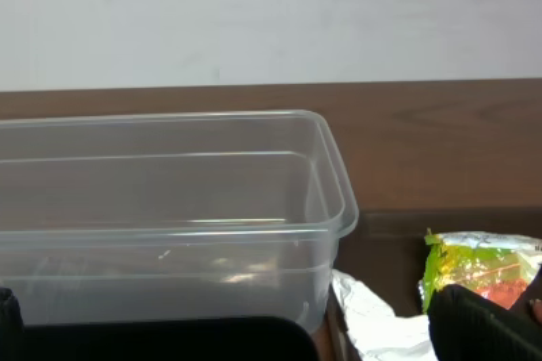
Is the white napkin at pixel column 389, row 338 still farther away than 27 cm along the line the tool tip is pointing? Answer in JSON. Answer: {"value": false}
In the tool frame, where vertically is the white napkin compared with the gripper's line of pointing, in centimetres? Answer in JSON. Use signs: + is up. Answer: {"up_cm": -13.3}
